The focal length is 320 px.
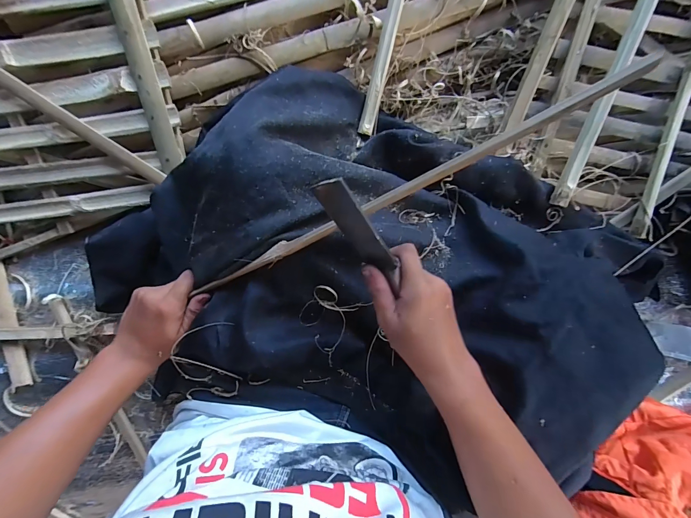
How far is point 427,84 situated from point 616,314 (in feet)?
1.261

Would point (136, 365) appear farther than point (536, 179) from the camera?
No

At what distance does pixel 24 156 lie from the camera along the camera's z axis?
47.8 centimetres

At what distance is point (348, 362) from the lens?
391 mm

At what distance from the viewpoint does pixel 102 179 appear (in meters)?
0.496

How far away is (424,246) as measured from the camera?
0.388 metres

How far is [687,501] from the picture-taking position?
1.385 ft

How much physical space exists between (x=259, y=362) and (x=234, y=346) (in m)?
0.032

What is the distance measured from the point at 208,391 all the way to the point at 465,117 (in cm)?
50.0

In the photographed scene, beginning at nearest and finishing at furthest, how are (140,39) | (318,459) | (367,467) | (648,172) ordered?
(318,459)
(367,467)
(140,39)
(648,172)

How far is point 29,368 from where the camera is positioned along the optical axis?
536mm

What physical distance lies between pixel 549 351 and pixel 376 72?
404 mm

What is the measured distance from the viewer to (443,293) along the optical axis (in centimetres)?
29.6

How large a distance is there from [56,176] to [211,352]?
0.391 m

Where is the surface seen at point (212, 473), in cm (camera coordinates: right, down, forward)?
(-11.7, 18.9, 28.2)

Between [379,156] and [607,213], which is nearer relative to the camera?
[379,156]

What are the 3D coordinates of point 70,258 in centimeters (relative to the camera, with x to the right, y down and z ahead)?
(-46.7, -0.1, 54.5)

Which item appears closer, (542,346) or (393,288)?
(393,288)

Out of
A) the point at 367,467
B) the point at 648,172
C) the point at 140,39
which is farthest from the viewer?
the point at 648,172

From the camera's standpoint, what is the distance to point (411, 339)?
11.13 inches

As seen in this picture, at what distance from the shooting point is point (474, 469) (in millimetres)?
295

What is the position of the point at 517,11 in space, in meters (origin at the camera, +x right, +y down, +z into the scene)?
(0.235, -0.339, 0.439)

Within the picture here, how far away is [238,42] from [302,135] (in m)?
0.183
